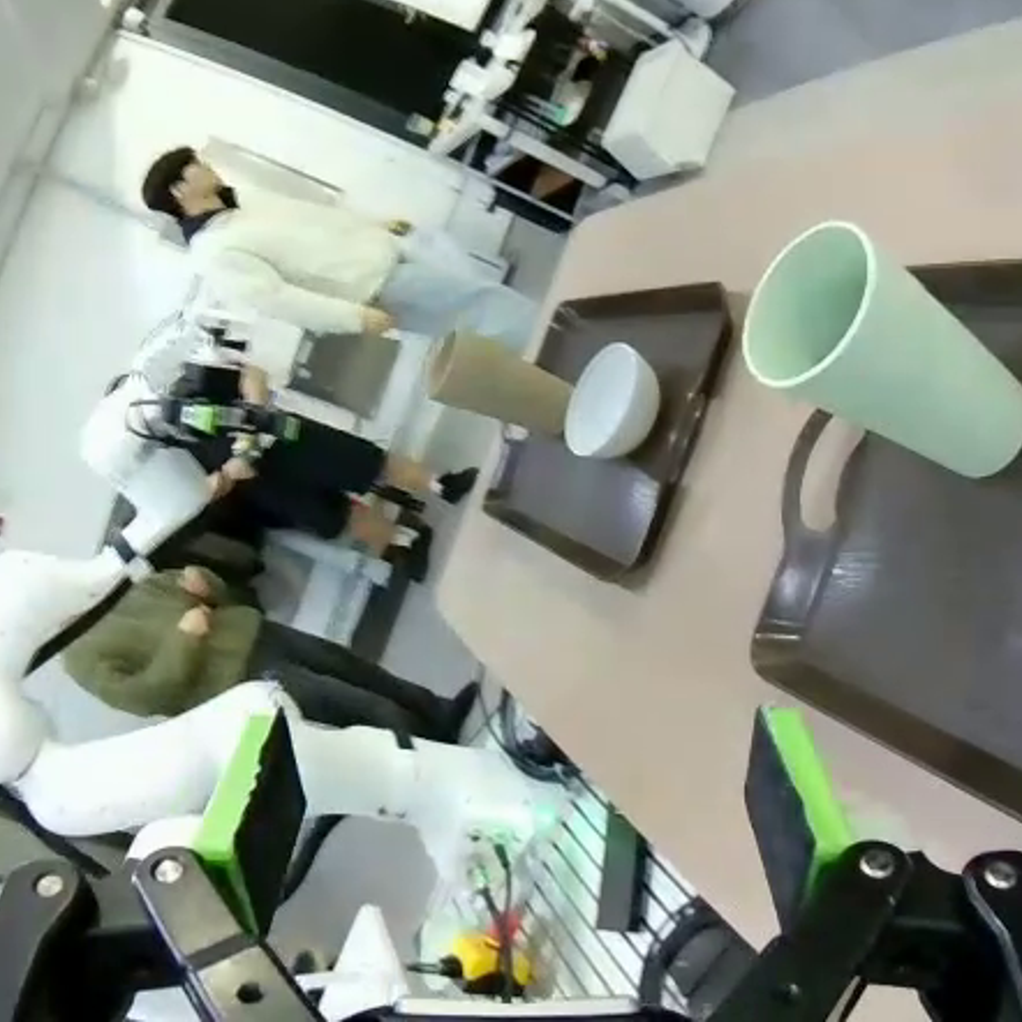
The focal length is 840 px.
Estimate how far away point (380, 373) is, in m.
5.21
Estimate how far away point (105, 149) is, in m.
4.14
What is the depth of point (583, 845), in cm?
90.2
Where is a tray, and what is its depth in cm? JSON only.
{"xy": [595, 512], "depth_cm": 83.1}
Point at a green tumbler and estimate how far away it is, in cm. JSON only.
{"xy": [944, 398], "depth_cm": 36.9}
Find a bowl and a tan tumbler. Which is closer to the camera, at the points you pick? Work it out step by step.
Bowl: at (616, 398), depth ≈ 77.1 cm
Tan tumbler: at (477, 375), depth ≈ 89.3 cm
Comparison: 77.1 < 89.3
Closer: bowl
